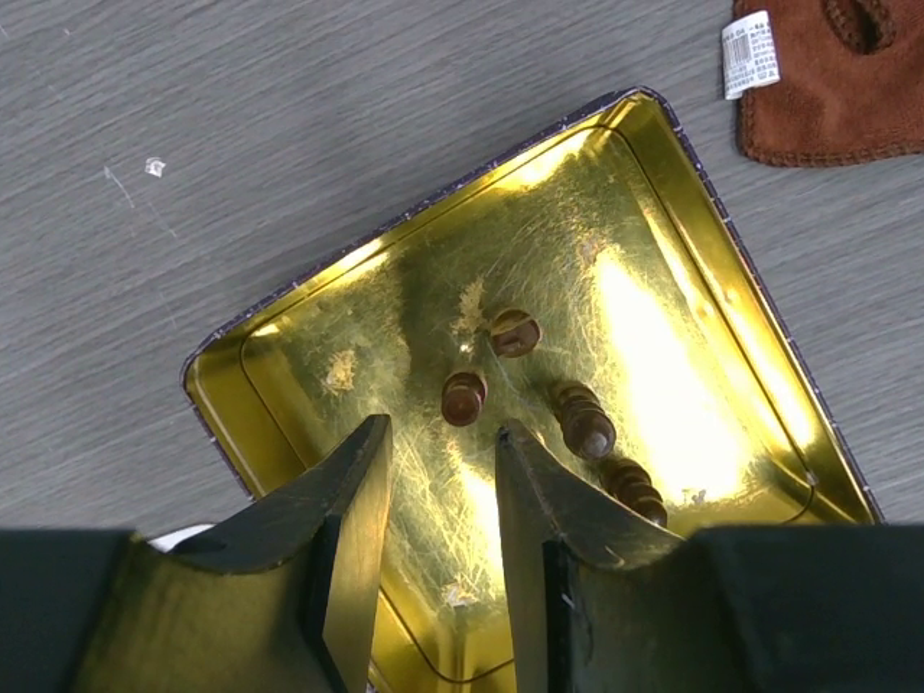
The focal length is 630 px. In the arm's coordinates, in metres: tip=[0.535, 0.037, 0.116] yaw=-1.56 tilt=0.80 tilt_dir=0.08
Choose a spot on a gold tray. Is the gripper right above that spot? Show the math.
Gold tray: pixel (579, 234)
Where the gripper would land: (455, 394)
Gap right in the image ≈ 0.045 m
Gap up in the image ≈ 0.057 m
Image right, in the arm's axes = (cos(yaw), sin(yaw)) = (cos(-1.56), sin(-1.56)) = (0.011, -1.000)
Image up, in the arm's axes = (-sin(yaw), cos(yaw)) = (1.000, 0.011)
Move = gap right × image right + gap up × image up = 0.045 × (0.011, -1.000) + 0.057 × (1.000, 0.011) = (0.057, -0.044) m
Target = tip + move = (0.535, 0.037) + (0.057, -0.044) = (0.592, -0.007) m
Distance to move = √(0.057² + (-0.044)²) = 0.072 m
Lined up (within 0.02 m)? 0.072 ≥ 0.02, so no
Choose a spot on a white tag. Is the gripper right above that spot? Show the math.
White tag: pixel (750, 58)
Where the gripper would land: (455, 394)
Gap right in the image ≈ 0.102 m
Gap up in the image ≈ 0.116 m
Image right, in the arm's axes = (cos(yaw), sin(yaw)) = (cos(-1.56), sin(-1.56)) = (0.011, -1.000)
Image up, in the arm's axes = (-sin(yaw), cos(yaw)) = (1.000, 0.011)
Move = gap right × image right + gap up × image up = 0.102 × (0.011, -1.000) + 0.116 × (1.000, 0.011) = (0.117, -0.101) m
Target = tip + move = (0.535, 0.037) + (0.117, -0.101) = (0.652, -0.064) m
Distance to move = √(0.117² + (-0.101)²) = 0.155 m
Lined up (within 0.02 m)? 0.155 ≥ 0.02, so no
